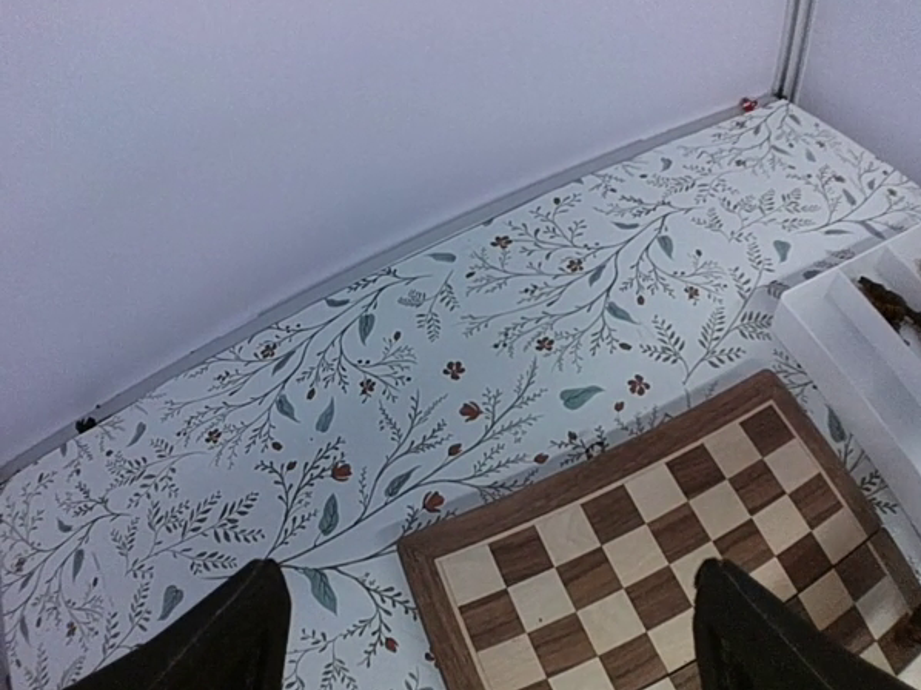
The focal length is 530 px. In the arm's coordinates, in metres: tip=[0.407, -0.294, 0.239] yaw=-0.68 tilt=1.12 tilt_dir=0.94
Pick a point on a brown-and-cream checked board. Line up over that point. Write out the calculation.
Brown-and-cream checked board: at (552, 590)
Going straight down, the gripper lands at: (527, 653)
Error right in the image ≈ 0.015 m
Error up in the image ≈ 0.037 m
Image right, in the arm's axes = (cos(yaw), sin(yaw)) = (cos(-0.68), sin(-0.68)) = (0.778, -0.629)
Image up, in the arm's axes = (-sin(yaw), cos(yaw)) = (0.629, 0.778)
Move = error right × image right + error up × image up = 0.015 × (0.778, -0.629) + 0.037 × (0.629, 0.778) = (0.035, 0.019) m
Goal = tip + move = (0.407, -0.294) + (0.035, 0.019) = (0.442, -0.275) m
Distance to move = √(0.035² + 0.019²) = 0.040 m
Lined up to begin with (within 0.02 m)? 0.040 ≥ 0.02, so no
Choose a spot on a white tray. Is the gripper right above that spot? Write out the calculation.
White tray: at (884, 385)
Going straight down, the gripper lands at: (527, 653)
Error right in the image ≈ 0.301 m
Error up in the image ≈ 0.160 m
Image right, in the arm's axes = (cos(yaw), sin(yaw)) = (cos(-0.68), sin(-0.68)) = (0.778, -0.629)
Image up, in the arm's axes = (-sin(yaw), cos(yaw)) = (0.629, 0.778)
Move = error right × image right + error up × image up = 0.301 × (0.778, -0.629) + 0.160 × (0.629, 0.778) = (0.335, -0.065) m
Goal = tip + move = (0.407, -0.294) + (0.335, -0.065) = (0.742, -0.359) m
Distance to move = √(0.335² + (-0.065)²) = 0.341 m
Lined up (within 0.02 m)? 0.341 ≥ 0.02, so no
